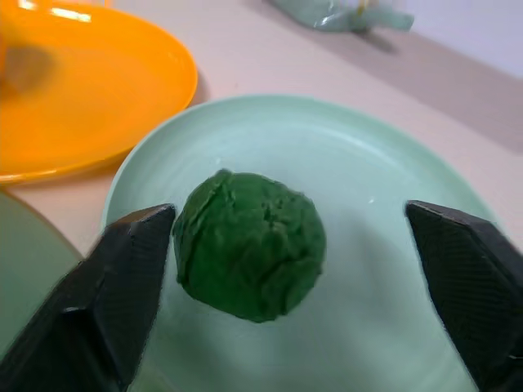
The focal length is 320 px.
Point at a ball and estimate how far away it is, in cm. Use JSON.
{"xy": [249, 243], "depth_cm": 9.2}
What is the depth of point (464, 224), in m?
0.074
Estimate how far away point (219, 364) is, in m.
0.113
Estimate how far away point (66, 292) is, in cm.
5.9
